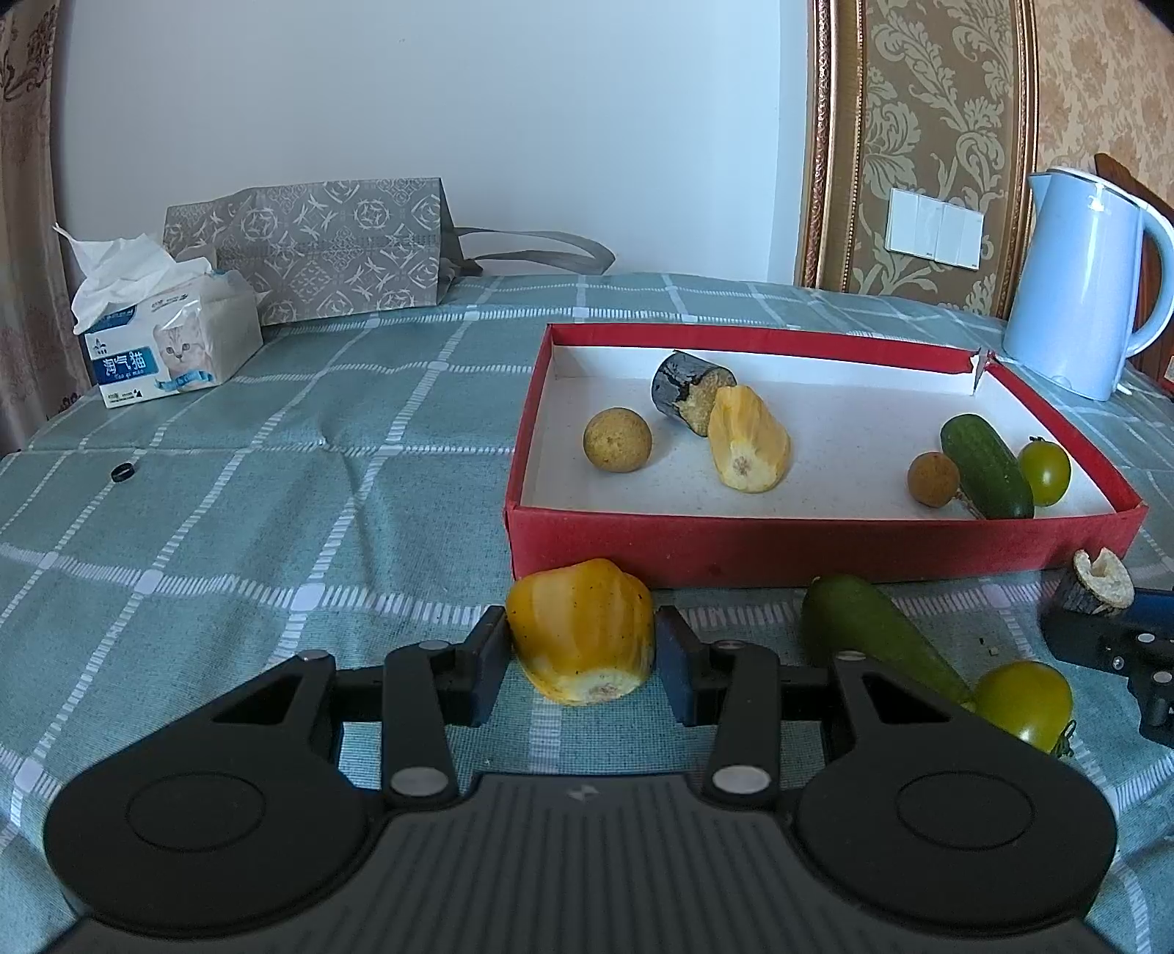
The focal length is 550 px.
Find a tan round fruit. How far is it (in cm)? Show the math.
Pixel: (617, 439)
Endpoints: (583, 439), (651, 439)
Span in the image = 651 − 583 = 68 px
Actual span ≈ 2.9 cm
Depth = focal length × actual span ÷ span in the image = 550 × 2.9 ÷ 68 = 23.5 cm
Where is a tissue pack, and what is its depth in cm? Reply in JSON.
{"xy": [189, 336], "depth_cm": 31.3}
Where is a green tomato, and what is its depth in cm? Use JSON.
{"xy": [1045, 465], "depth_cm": 21.0}
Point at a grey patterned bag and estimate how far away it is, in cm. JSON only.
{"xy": [348, 246], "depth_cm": 42.0}
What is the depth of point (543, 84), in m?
0.587
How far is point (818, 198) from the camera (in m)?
0.575
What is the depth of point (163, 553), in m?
0.194
